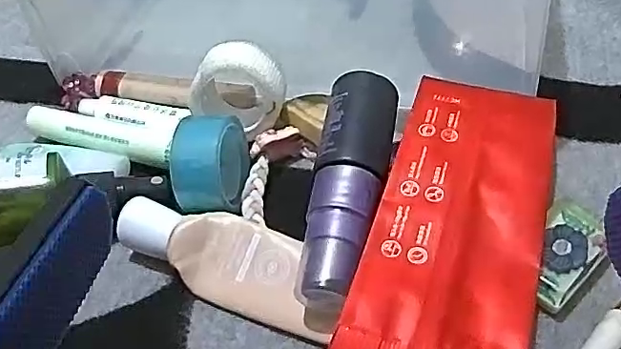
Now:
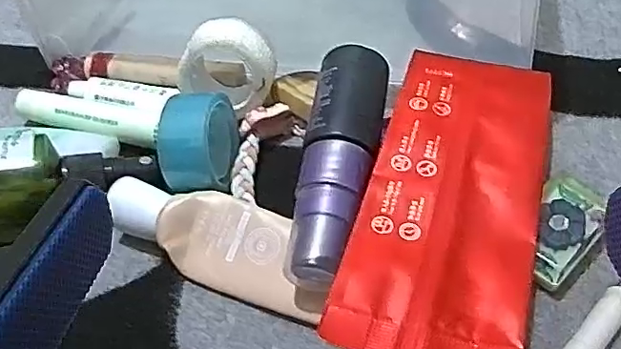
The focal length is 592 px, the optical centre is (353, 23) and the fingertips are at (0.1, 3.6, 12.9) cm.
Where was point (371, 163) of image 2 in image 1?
[380, 188]
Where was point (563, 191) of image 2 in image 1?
[566, 216]
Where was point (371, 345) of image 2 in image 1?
out of view
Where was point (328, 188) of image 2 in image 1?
[338, 212]
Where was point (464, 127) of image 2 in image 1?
[471, 152]
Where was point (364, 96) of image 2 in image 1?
[374, 122]
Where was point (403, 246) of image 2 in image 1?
[411, 270]
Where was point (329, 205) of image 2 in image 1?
[339, 229]
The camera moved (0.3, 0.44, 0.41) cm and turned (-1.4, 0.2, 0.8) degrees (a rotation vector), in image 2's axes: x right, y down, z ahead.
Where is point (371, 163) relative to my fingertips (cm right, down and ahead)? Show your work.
In image 1: (380, 188)
Lens distortion: small
With the camera's turn undone = (380, 188) rotated by (1.4, -0.2, -0.8) degrees = (380, 172)
Parallax in x = 380 - 371 = 9 px, too small to triangulate
Depth by eye ≈ 18.4 cm
Right of the camera ≈ 0.6 cm
Down from the camera ≈ 4.5 cm
Offset = (right, down, depth) - fingertips = (0.6, 4.5, 18.4) - (0.1, 3.6, 12.9) = (0.5, 0.9, 5.5) cm
Between the fingers? no
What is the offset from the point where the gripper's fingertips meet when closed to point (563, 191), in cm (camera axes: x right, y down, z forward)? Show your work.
In image 1: (566, 216)
Lens distortion: too large to triangulate
Depth by eye ≈ 18.6 cm
Right of the camera ≈ 7.1 cm
Down from the camera ≈ 5.7 cm
Offset = (right, down, depth) - fingertips = (7.1, 5.7, 18.6) - (0.1, 3.6, 12.9) = (7.0, 2.1, 5.7) cm
Between the fingers? no
